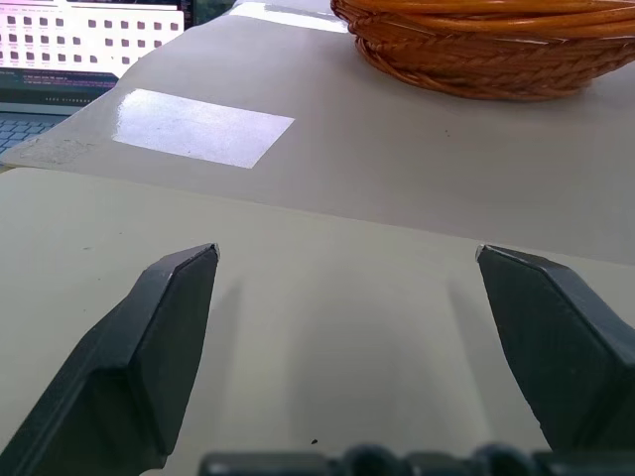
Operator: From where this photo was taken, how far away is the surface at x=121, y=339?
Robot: 0.062 meters
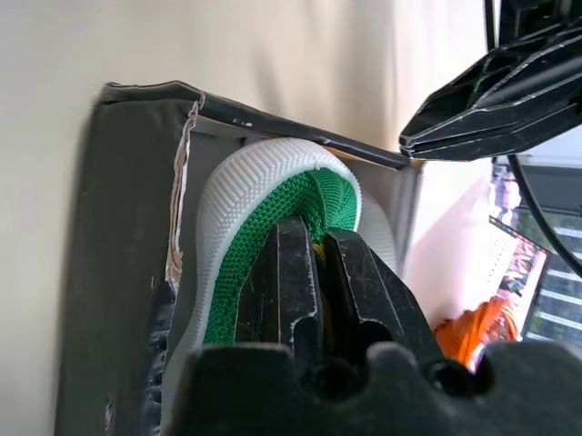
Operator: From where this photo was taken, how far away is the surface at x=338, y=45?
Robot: 0.195 meters
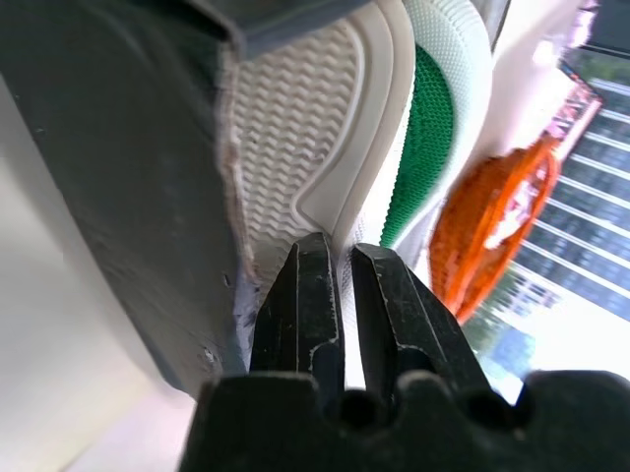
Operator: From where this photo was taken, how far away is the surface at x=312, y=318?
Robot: 0.067 meters
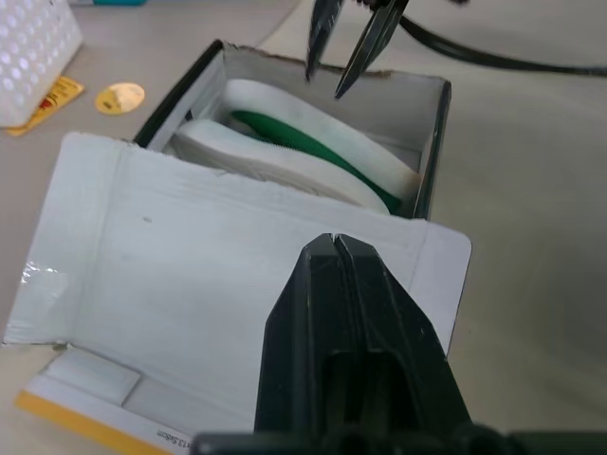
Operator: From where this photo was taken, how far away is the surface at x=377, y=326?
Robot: 0.061 meters
